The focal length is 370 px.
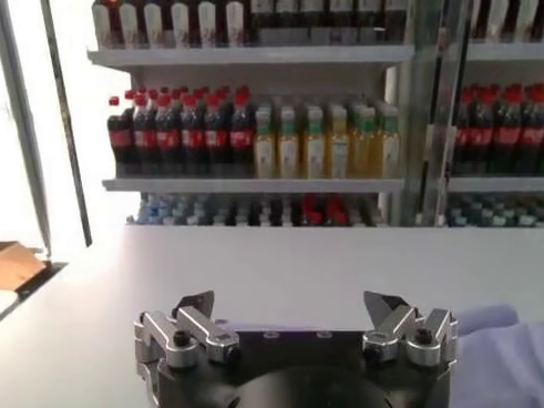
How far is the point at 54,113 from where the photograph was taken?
5.629ft

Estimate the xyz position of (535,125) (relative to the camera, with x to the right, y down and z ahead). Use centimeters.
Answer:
(73.8, -21.8, 102.5)

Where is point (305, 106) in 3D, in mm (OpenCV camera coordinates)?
(102, -297, 1128)

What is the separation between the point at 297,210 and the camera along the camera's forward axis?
1.259m

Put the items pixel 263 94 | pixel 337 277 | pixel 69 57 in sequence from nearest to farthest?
pixel 337 277
pixel 263 94
pixel 69 57

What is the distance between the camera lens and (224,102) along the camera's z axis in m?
1.061

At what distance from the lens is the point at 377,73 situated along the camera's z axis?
4.408ft

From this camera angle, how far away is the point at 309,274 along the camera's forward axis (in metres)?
0.430

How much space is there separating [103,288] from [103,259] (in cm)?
7.1

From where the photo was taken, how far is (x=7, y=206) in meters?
1.896

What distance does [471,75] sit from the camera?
1.296 m

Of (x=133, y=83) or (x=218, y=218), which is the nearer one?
(x=218, y=218)

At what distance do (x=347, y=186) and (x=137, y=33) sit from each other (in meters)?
0.723

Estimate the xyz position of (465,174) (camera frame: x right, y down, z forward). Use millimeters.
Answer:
(566, -86, 1071)

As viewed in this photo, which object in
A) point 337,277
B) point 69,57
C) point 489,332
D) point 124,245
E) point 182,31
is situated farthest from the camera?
point 69,57

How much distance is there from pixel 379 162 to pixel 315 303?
0.778 meters

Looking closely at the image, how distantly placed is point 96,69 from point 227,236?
1.419 metres

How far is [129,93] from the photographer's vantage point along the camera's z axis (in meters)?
1.149

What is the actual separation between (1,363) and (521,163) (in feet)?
4.085

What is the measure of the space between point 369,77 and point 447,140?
529 mm

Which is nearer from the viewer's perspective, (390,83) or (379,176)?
(379,176)

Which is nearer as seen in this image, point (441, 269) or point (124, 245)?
point (441, 269)

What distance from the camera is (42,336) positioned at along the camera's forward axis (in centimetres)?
32.9
